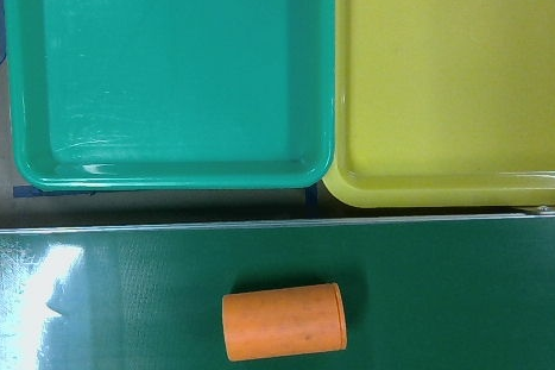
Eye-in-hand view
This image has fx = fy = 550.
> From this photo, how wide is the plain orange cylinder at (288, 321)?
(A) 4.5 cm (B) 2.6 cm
(A)
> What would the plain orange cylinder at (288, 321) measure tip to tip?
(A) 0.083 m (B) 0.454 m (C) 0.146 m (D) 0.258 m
(A)
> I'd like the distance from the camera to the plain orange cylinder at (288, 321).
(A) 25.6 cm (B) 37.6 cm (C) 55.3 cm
(B)
